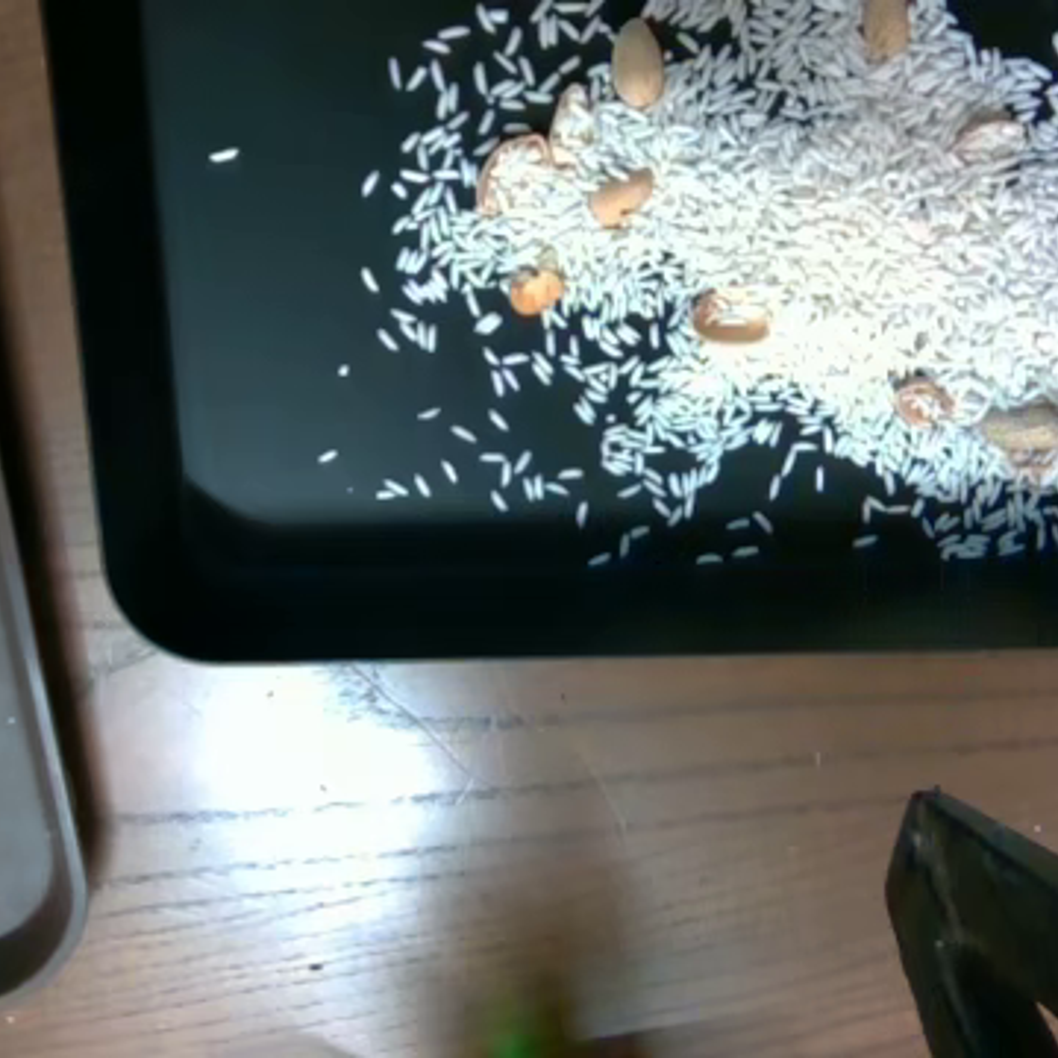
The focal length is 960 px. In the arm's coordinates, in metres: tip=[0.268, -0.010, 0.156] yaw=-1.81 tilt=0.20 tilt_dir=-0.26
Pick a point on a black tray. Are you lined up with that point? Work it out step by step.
Black tray: pixel (271, 571)
Going straight down, the gripper lands at: (408, 515)
Error right in the image ~ -0.038 m
Error up in the image ~ -0.017 m
Image right, in the arm's axes = (cos(yaw), sin(yaw)) = (cos(-1.81), sin(-1.81)) = (-0.237, -0.972)
Image up, in the arm's axes = (-sin(yaw), cos(yaw)) = (0.972, -0.237)
Move = error right * image right + error up * image up = -0.038 * (-0.237, -0.972) + (-0.017) * (0.972, -0.237) = (-0.008, 0.041) m
Goal = tip + move = (0.268, -0.010) + (-0.008, 0.041) = (0.260, 0.031) m
Length of the move = sqrt((-0.008)**2 + 0.041**2) = 0.042 m
Lined up (within 0.02 m)? 0.042 >= 0.02, so no
